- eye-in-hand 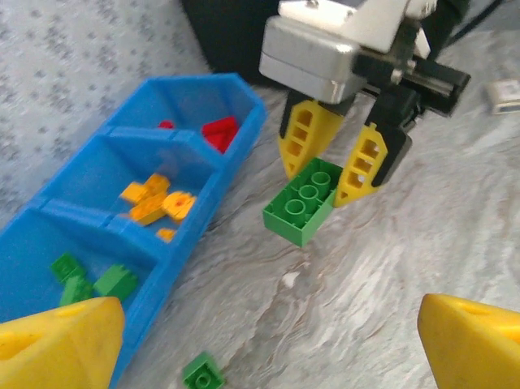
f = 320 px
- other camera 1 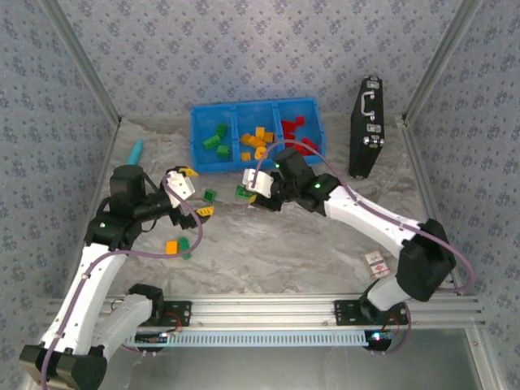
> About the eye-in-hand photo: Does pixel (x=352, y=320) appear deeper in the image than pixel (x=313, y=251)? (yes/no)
no
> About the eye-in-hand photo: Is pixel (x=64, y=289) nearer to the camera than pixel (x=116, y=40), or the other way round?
pixel (x=64, y=289)
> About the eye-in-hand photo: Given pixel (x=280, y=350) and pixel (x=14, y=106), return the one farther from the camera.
pixel (x=14, y=106)
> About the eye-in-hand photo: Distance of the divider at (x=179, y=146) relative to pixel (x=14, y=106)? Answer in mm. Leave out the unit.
269
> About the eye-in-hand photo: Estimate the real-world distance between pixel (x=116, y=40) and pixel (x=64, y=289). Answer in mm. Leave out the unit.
449
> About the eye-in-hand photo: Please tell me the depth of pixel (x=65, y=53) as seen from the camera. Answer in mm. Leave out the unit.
526
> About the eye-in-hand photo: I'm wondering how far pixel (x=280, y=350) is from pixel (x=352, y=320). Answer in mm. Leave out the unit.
85
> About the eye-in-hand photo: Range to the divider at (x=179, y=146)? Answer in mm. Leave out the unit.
455
